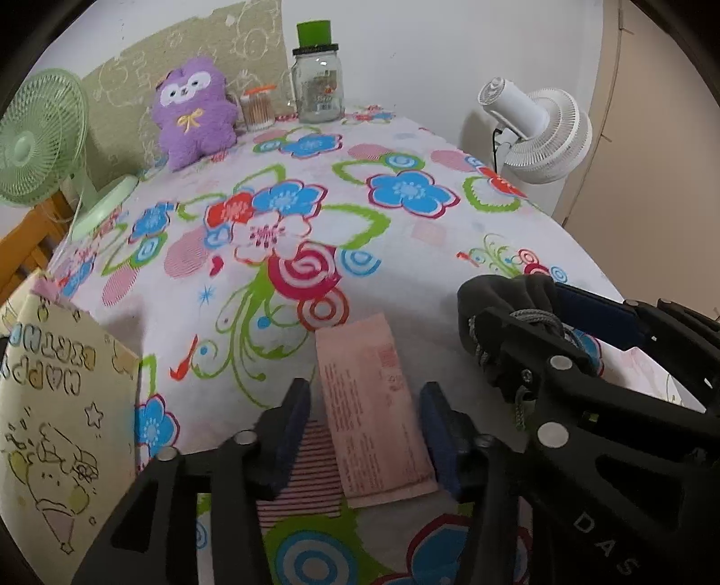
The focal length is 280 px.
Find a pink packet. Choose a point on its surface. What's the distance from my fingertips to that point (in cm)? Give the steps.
Where the fingertips would meet: at (362, 386), depth: about 13.1 cm
Pink packet: at (381, 452), depth: about 10.8 cm
Ahead = object depth - fingertip depth = 10.8 - 13.1 = -2.3 cm
Right of the fingertips: about 0.8 cm
Down from the fingertips: about 2.4 cm
Distance = sqrt(ahead^2 + right^2 + down^2) = sqrt((-2.3)^2 + 0.8^2 + 2.4^2) = 3.4 cm
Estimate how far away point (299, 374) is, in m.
0.137
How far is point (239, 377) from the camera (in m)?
0.136
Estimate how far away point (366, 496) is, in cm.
10.0
